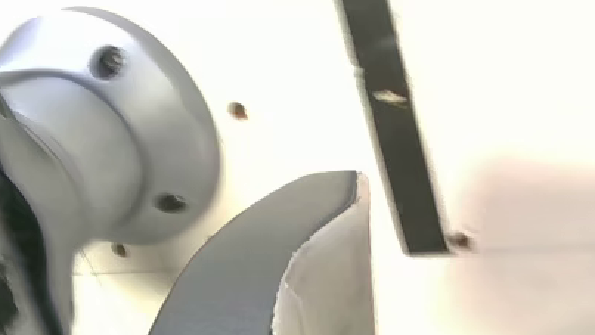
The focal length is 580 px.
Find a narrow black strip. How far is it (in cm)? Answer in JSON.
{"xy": [375, 39], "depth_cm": 20.1}
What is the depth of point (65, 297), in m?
0.198
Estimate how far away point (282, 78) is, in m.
0.218
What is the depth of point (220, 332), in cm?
7.8
